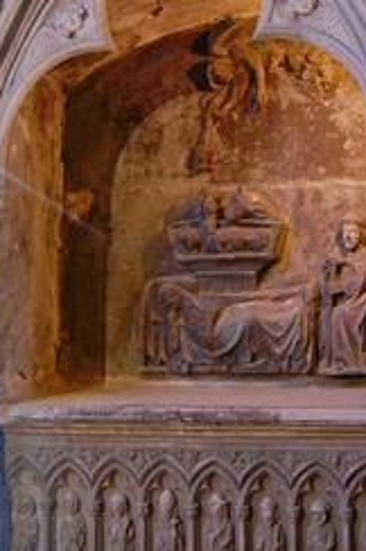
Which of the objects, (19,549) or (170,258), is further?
(170,258)

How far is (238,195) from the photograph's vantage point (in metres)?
6.26

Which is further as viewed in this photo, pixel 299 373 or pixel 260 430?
pixel 299 373

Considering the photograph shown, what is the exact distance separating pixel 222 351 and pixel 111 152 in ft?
4.74

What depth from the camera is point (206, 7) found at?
5.82 m

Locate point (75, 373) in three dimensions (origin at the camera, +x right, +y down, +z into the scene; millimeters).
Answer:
(-612, 555, 6250)

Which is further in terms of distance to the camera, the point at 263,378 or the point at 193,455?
the point at 263,378

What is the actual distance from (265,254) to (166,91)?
127 centimetres

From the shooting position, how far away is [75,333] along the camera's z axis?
6307mm

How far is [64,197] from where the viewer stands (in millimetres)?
6172

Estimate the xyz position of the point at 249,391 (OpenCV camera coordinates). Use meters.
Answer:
(0.36, 0.62, 5.70)

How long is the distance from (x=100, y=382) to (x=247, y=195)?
1.42 m

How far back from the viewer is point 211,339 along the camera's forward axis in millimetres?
6161

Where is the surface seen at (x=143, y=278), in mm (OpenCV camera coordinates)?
(-238, 14, 6487)

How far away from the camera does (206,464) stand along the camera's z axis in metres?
5.05

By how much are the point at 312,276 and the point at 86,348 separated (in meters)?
1.41

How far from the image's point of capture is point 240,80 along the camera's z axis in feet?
20.7

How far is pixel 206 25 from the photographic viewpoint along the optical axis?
6.16 m

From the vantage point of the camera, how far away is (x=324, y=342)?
19.3ft

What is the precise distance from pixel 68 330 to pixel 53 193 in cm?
82

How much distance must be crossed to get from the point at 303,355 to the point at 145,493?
4.19ft
